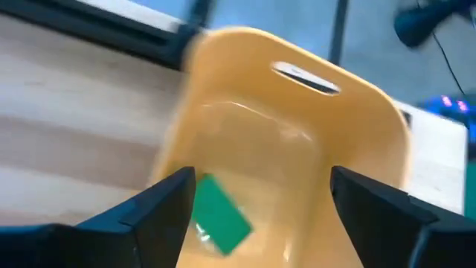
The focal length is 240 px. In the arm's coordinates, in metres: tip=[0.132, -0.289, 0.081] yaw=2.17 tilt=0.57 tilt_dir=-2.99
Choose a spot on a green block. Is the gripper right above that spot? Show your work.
Green block: pixel (219, 212)
Where the gripper would land: (226, 174)
Error right in the image ≈ -0.009 m
Error up in the image ≈ -0.026 m
Image right, in the arm's axes = (cos(yaw), sin(yaw)) = (cos(2.17), sin(2.17)) = (-0.564, 0.826)
Image up, in the arm's axes = (-sin(yaw), cos(yaw)) = (-0.826, -0.564)
Move = error right × image right + error up × image up = -0.009 × (-0.564, 0.826) + (-0.026) × (-0.826, -0.564) = (0.027, 0.007) m
New position = tip + move = (0.132, -0.289) + (0.027, 0.007) = (0.159, -0.282) m
Distance to move = √(0.027² + 0.007²) = 0.028 m
Lined up (within 0.02 m)? 0.028 ≥ 0.02, so no
